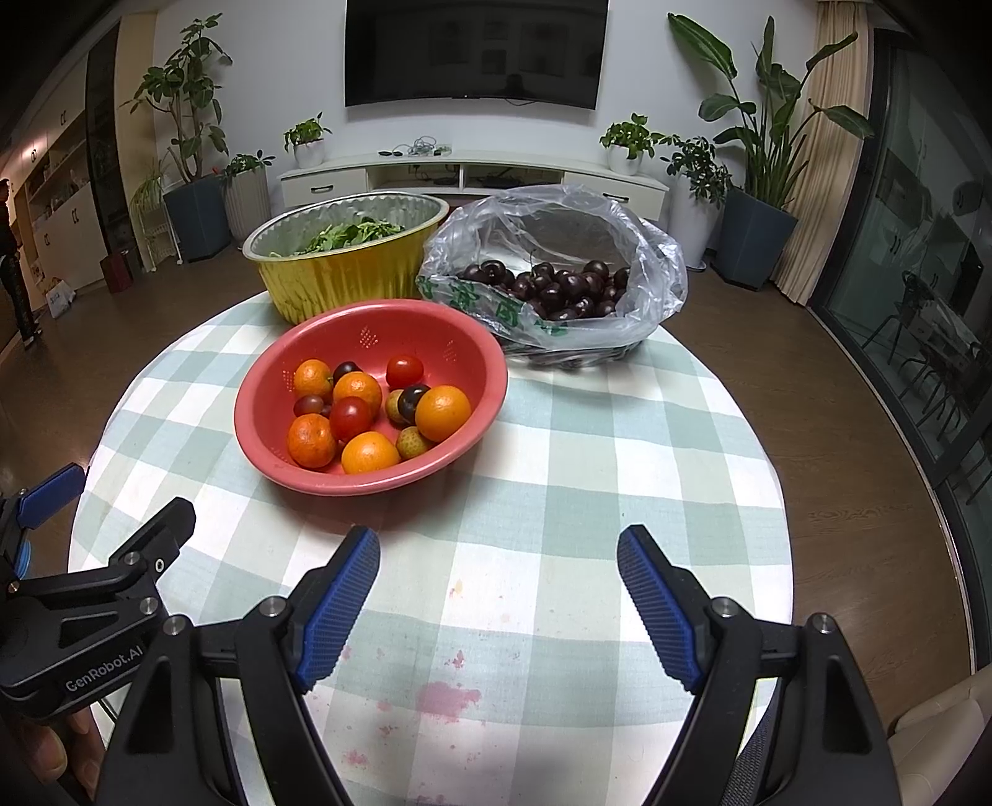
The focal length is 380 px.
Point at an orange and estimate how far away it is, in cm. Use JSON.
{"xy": [442, 410], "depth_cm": 23.8}
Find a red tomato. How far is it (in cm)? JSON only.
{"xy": [349, 412], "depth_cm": 24.6}
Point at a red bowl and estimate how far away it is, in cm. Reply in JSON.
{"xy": [459, 354], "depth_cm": 30.1}
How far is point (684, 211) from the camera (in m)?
1.543
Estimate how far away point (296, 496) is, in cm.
24.4
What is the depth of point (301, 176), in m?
1.476
